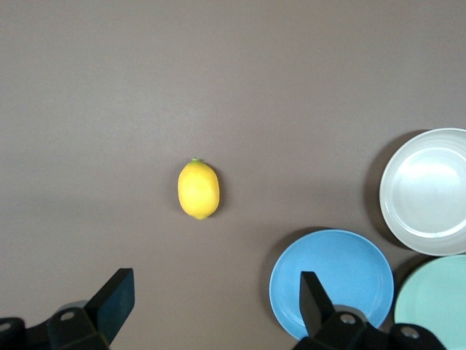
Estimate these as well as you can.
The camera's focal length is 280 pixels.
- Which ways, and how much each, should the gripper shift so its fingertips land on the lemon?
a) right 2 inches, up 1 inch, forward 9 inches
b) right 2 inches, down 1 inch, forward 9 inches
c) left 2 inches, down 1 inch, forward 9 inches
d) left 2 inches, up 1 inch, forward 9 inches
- d
